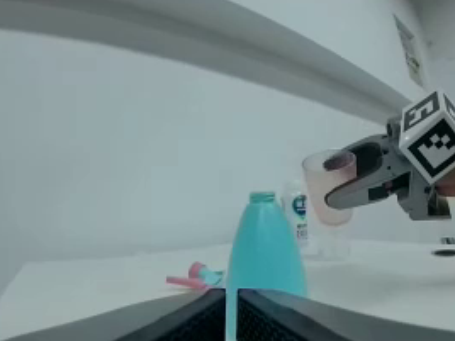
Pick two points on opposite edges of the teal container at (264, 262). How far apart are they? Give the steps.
Real span ≈ 6.9 cm
Edges: (228, 273), (303, 273)
Span in pixels = 303 - 228 = 75 px
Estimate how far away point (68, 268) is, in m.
0.440
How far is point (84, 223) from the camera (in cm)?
57.5
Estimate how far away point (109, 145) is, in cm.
63.7
